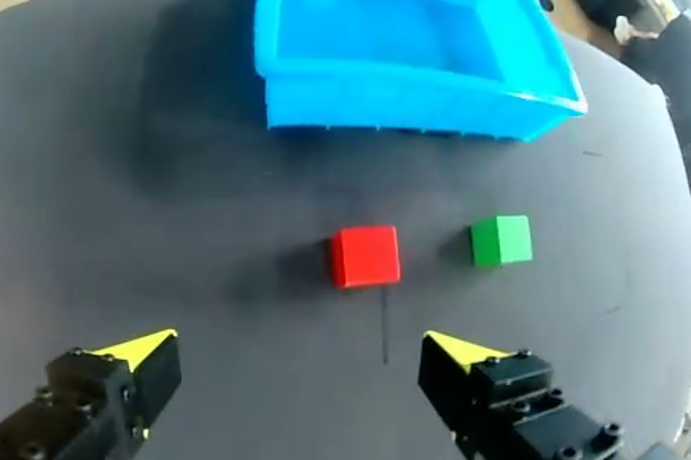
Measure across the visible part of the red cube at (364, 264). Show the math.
Real size ~ 3.2 cm
Edge pixels: (361, 226), (367, 287)
Size in pixels = sqrt((367 - 361)**2 + (287 - 226)**2) = 61 px
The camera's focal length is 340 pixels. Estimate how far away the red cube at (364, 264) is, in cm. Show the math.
Depth = focal length * real size / size in pixels = 340 * 3.2 / 61 = 17.8 cm
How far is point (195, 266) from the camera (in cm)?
18.8
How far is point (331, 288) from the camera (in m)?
0.19
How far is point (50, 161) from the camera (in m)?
0.19
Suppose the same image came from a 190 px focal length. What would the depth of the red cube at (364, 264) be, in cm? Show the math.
Depth = focal length * real size / size in pixels = 190 * 3.2 / 61 = 10.0 cm
